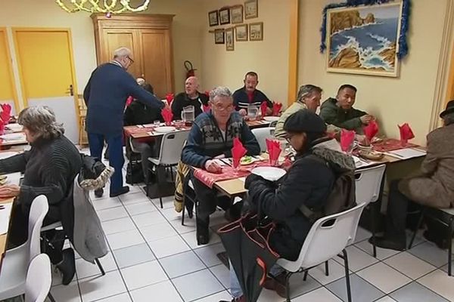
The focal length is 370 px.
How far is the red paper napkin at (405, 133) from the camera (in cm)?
313.5
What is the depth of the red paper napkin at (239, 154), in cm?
243.8
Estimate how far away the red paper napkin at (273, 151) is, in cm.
243.9
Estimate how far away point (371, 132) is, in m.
3.049
